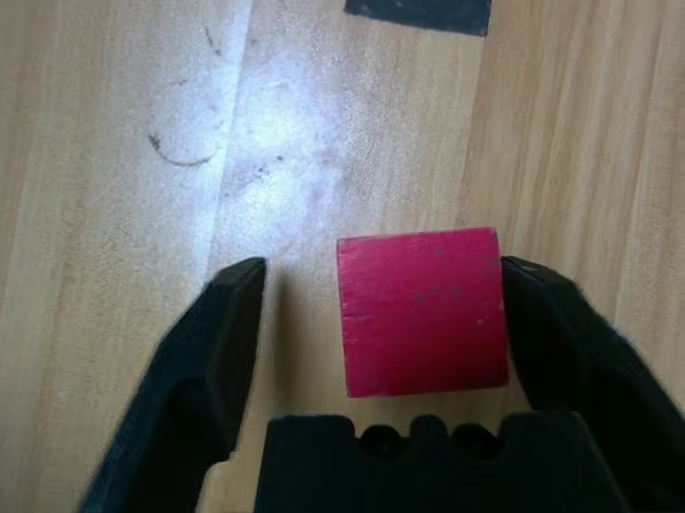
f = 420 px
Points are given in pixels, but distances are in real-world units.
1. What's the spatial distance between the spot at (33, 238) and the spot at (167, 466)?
4.4 inches
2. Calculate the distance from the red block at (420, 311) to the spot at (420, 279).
0.3 inches
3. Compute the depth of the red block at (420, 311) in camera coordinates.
3.9 inches
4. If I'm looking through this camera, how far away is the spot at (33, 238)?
5.7 inches
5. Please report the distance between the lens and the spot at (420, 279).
4.0 inches
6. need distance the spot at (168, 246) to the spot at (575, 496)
5.1 inches
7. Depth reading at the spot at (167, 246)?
5.6 inches
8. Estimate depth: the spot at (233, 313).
3.7 inches
